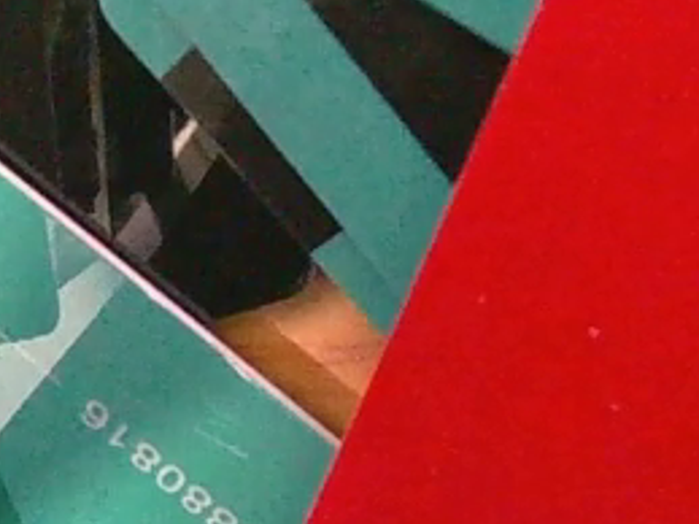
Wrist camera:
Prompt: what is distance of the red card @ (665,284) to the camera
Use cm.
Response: 5.1 centimetres

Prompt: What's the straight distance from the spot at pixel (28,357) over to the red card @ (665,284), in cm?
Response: 4.1 centimetres

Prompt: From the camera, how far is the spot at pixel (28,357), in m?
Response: 0.070 metres

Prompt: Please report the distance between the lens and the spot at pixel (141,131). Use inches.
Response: 2.3 inches

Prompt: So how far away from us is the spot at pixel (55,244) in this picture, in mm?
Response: 65 millimetres

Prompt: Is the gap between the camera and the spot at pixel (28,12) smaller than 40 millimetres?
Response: no

